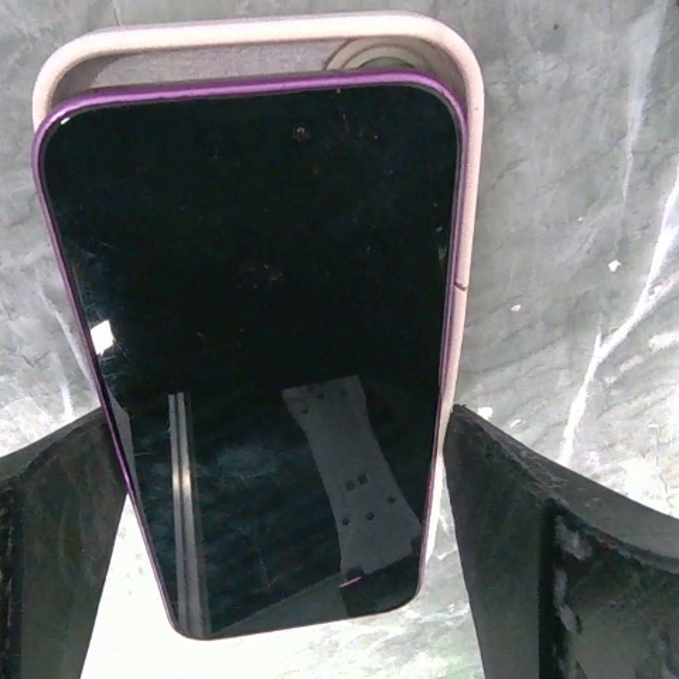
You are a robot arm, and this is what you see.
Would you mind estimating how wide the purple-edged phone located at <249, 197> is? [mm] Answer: 70 mm
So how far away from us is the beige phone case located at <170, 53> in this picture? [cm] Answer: 10.1 cm
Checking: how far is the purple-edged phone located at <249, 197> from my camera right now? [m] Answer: 0.103 m
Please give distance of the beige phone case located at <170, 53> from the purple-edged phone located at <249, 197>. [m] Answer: 0.027 m
